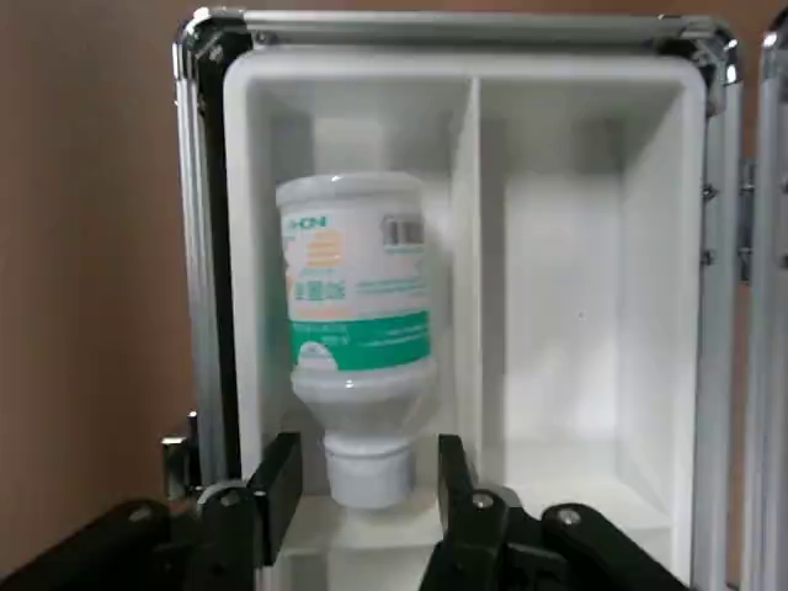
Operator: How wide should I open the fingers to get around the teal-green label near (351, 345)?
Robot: Approx. 1.4 cm
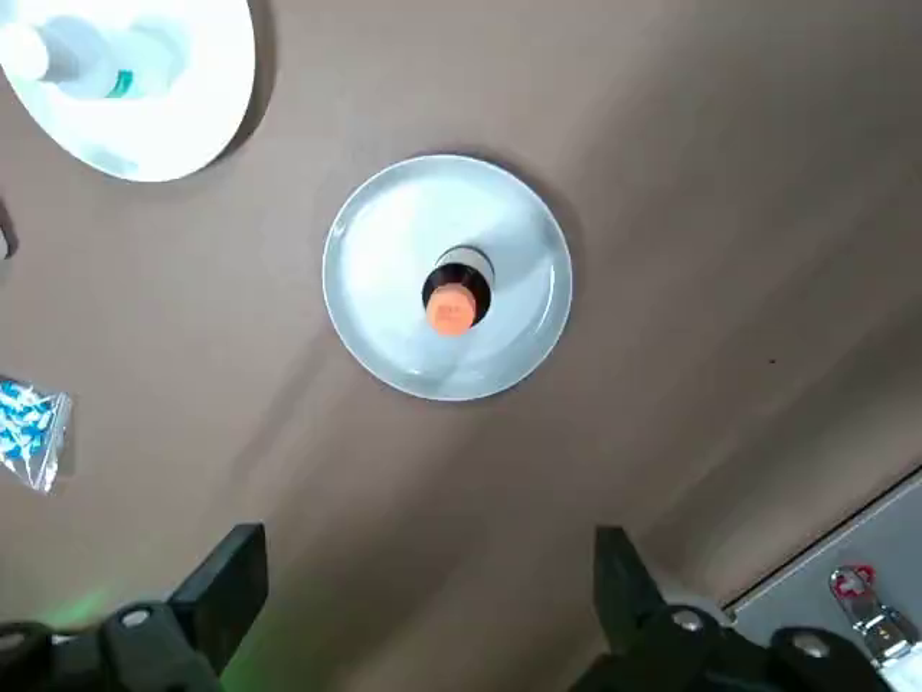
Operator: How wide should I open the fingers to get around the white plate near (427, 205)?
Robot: Approx. 18.5 cm
